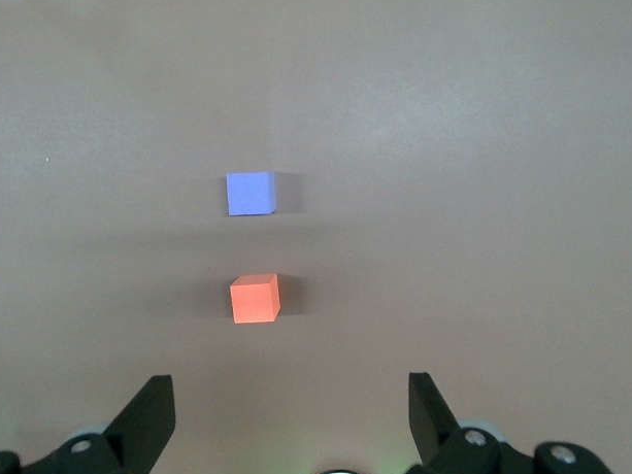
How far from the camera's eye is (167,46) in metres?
0.602

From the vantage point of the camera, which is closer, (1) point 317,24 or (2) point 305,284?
(1) point 317,24

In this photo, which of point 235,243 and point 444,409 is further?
point 235,243

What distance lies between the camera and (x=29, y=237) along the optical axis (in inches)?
26.59

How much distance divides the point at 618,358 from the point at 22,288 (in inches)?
39.86

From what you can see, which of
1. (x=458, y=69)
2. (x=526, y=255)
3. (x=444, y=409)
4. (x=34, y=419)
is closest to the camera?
(x=444, y=409)

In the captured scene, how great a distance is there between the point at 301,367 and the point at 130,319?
1.012 feet

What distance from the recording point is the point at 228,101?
610 mm

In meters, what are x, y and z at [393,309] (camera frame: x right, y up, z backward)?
(0.127, -0.119, -0.655)

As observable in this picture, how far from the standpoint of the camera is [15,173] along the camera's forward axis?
0.656 meters

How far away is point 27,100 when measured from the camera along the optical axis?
633 mm

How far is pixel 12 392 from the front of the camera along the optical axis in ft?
2.422

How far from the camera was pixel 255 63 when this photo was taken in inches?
23.49

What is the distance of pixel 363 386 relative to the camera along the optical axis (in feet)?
2.246

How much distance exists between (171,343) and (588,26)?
81.0cm

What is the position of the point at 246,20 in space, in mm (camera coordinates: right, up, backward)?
(-102, 321, -586)

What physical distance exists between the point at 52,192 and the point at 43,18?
267 mm

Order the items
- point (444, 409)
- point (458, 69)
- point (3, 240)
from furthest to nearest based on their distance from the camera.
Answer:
point (3, 240)
point (458, 69)
point (444, 409)

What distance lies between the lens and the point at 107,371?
2.345ft

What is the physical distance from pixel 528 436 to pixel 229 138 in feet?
2.318

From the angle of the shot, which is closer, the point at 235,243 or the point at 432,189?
the point at 432,189

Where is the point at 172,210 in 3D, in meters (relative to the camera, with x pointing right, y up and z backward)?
(-0.234, 0.043, -0.651)

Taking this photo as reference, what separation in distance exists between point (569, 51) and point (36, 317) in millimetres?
962
